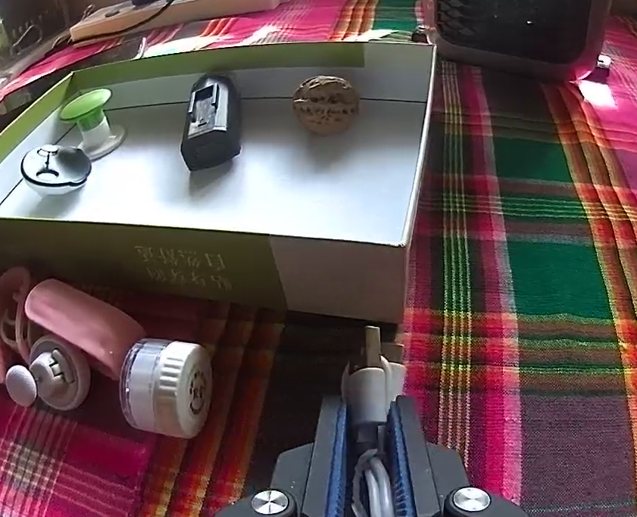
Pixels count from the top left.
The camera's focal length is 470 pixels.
How far apart are point (347,72) and point (635,182) in real space, point to point? Roughly is fine. -> 16cm
What distance is point (289,256) from the camera at? Roughly is fine. -> 13cm
If I drew a straight line from point (130,378) to point (157,42), how long would it be? Roughly is fine. -> 39cm
Could you work out the distance between point (289,256) and point (386,415)? Roughly is fine. -> 5cm
What's the additional depth of point (347,72) compared with point (386,415)? Roughly is fine. -> 12cm
